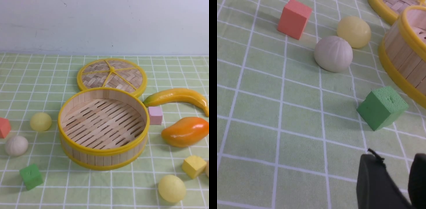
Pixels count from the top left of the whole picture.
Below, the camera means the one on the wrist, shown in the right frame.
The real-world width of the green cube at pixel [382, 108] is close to 0.048 metres.
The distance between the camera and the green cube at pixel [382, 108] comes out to 0.281 metres.
